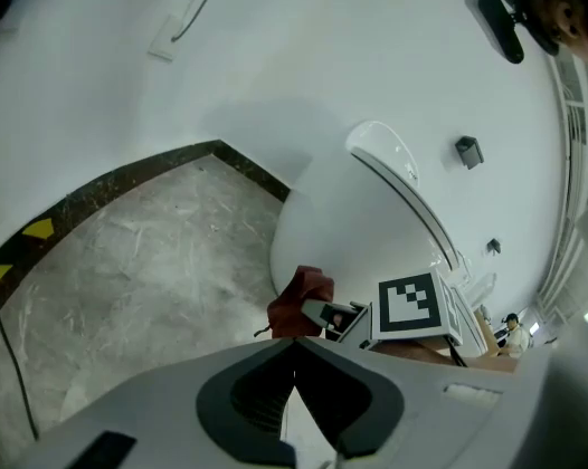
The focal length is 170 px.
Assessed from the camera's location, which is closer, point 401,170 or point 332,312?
point 332,312

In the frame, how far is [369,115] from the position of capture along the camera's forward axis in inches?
29.12

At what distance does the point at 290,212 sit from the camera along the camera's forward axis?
471 millimetres

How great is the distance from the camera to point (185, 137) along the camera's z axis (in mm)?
531

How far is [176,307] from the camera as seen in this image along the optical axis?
28.2 cm

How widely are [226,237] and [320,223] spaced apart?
31.9 cm

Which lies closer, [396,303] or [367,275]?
[396,303]

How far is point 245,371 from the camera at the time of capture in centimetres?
5.8

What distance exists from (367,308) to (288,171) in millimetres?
886

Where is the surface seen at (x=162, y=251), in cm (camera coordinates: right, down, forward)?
(-31.2, 3.5, 34.1)

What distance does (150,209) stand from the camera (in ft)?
1.272

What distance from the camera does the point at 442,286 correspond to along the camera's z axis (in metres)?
0.117

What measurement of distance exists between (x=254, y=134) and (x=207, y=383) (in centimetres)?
98.3

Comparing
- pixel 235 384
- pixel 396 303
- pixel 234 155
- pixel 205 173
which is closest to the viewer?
pixel 235 384

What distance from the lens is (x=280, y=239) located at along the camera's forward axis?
1.582 ft

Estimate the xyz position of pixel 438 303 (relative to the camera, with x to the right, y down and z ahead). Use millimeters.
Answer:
(119, 54, 105)

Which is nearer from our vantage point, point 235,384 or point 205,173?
point 235,384

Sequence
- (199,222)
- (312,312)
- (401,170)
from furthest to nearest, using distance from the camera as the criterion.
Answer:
(401,170) > (199,222) > (312,312)

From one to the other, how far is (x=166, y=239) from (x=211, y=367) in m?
0.423

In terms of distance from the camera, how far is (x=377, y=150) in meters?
0.556

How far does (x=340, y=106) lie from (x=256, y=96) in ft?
1.359

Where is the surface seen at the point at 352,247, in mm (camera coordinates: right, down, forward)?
(106, 22, 294)

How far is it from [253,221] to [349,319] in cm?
57.5
